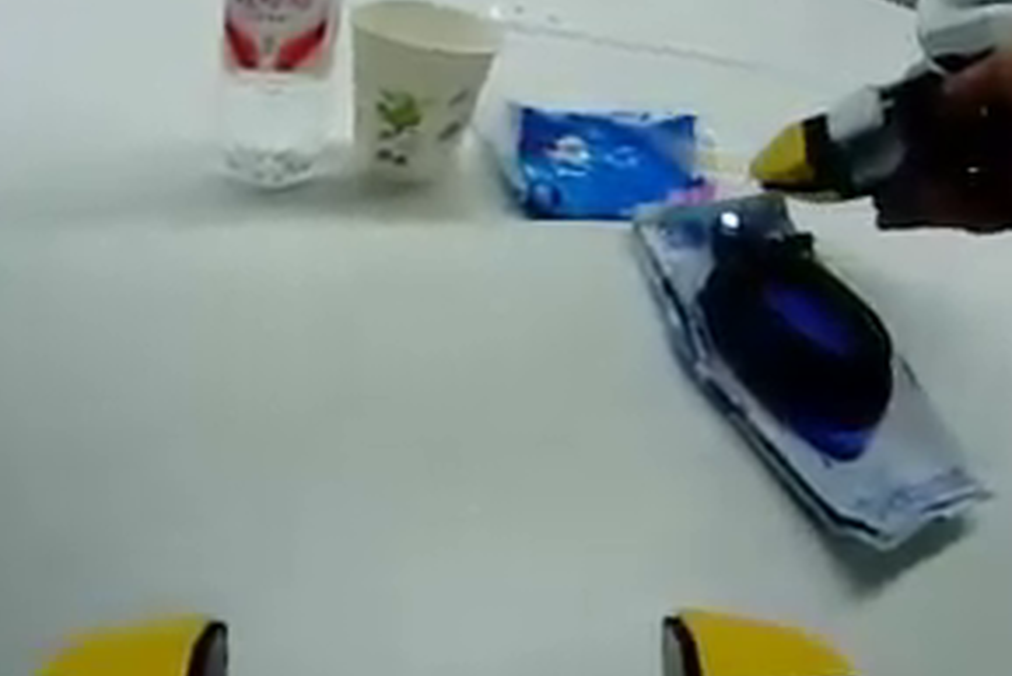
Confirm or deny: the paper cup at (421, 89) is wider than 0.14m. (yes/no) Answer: no
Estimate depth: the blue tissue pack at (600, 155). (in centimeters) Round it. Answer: 42cm
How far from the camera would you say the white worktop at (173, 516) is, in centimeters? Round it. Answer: 22cm
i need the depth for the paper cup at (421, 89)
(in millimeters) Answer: 337mm
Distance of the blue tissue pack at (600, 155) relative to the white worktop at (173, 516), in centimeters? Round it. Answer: 31cm
